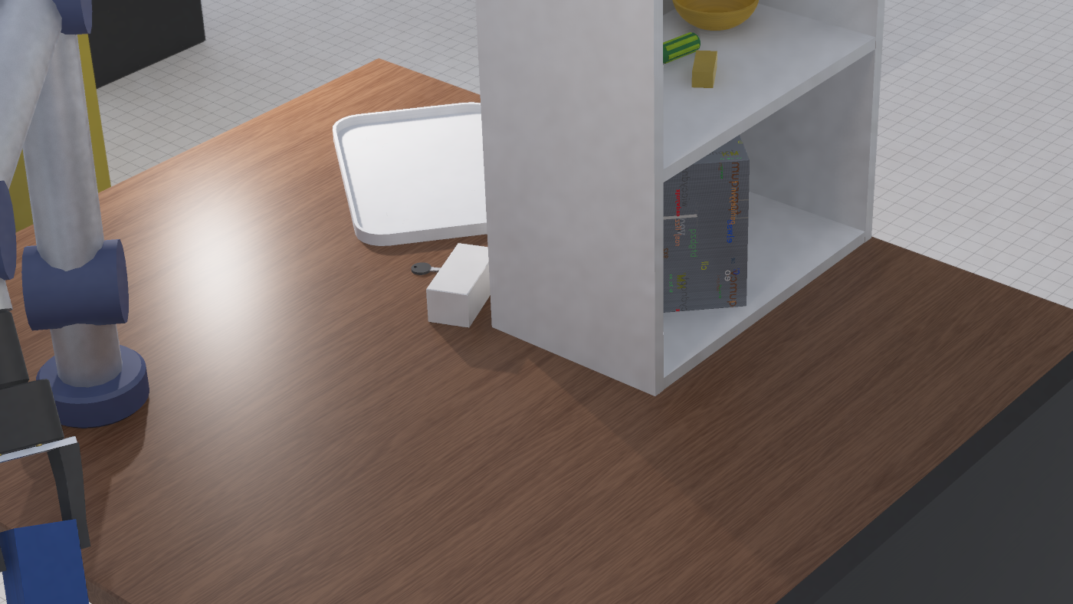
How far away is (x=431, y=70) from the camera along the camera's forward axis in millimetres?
4242

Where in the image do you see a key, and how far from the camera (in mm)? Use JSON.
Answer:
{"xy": [423, 268], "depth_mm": 2281}

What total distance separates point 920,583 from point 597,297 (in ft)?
1.909

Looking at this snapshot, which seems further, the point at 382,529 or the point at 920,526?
the point at 382,529

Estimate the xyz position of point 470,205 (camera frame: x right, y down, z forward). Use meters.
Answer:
(-0.073, -0.108, 2.397)

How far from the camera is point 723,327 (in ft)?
7.027

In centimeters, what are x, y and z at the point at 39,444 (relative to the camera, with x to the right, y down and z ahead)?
(-39.2, 11.3, 169.5)

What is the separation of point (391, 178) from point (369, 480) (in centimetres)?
58.0

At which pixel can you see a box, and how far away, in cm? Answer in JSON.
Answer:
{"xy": [460, 287], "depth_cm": 217.4}

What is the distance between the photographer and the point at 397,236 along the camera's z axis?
2.327 m

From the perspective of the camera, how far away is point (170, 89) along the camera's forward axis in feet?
13.808

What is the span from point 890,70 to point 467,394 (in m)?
2.297

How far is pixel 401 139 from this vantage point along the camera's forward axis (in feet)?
8.330

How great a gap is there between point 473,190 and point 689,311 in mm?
368

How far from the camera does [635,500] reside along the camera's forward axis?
1.924 meters

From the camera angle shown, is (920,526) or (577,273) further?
(577,273)

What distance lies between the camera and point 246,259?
231.5 cm

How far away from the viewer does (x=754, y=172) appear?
2.365m

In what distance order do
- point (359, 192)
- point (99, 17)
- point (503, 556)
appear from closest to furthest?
point (503, 556) → point (359, 192) → point (99, 17)
